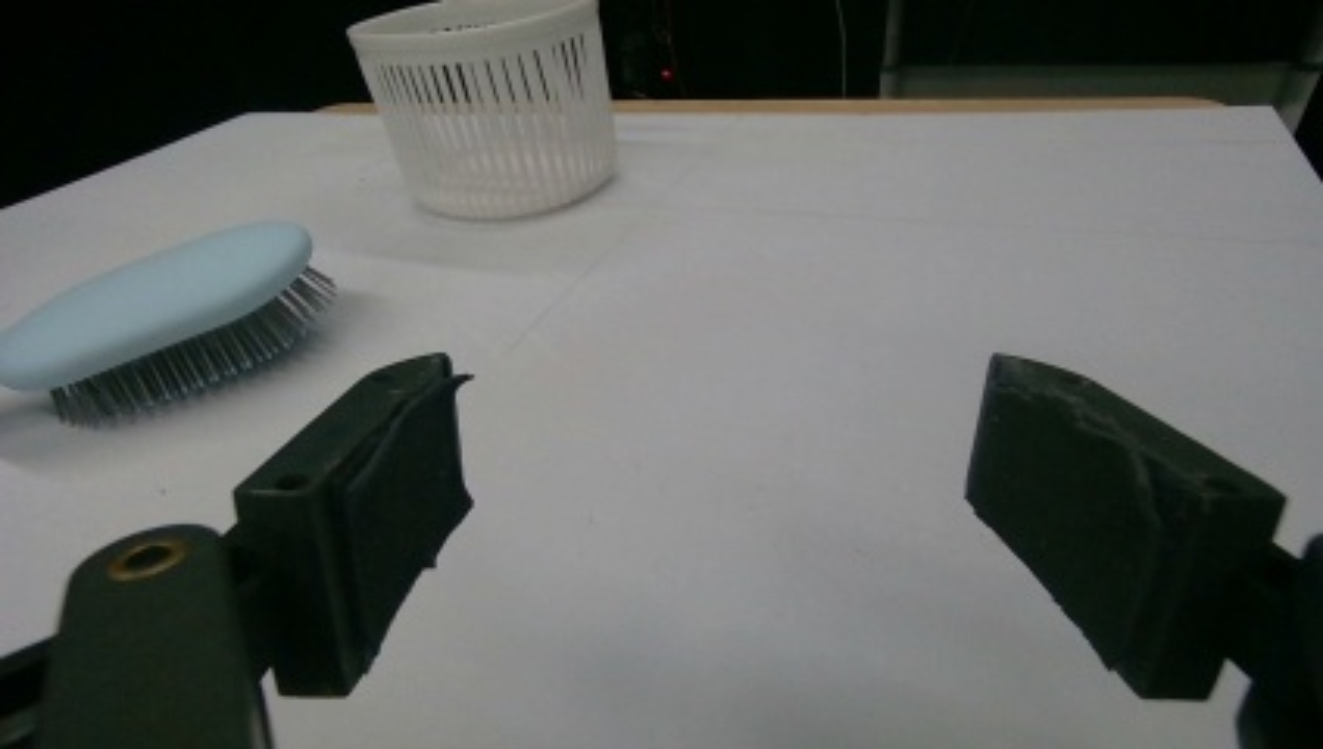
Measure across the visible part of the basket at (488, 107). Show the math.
True size ≈ 11.7 cm
Opposite edges: (384, 123), (607, 91)
Size in the image = √((607 − 384)² + (123 − 91)²) = 225 px
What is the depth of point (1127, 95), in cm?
142.8
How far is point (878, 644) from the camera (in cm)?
14.7
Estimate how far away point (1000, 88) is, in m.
1.526
